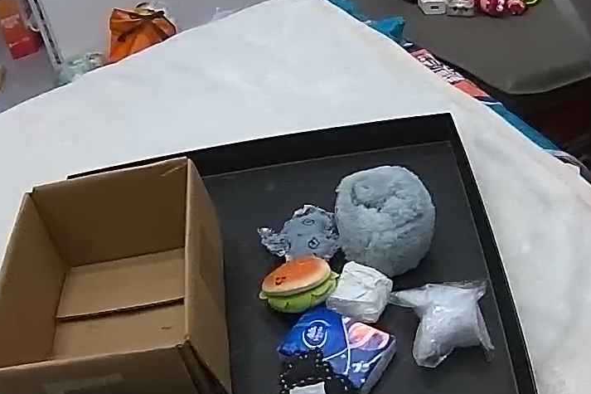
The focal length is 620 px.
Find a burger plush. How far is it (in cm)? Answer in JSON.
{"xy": [296, 286], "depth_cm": 44.3}
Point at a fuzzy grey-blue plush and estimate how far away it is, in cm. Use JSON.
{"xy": [384, 207], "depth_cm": 45.3}
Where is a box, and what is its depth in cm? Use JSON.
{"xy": [107, 304], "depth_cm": 49.8}
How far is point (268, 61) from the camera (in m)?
0.768
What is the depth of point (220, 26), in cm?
87.6
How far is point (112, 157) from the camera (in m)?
0.683
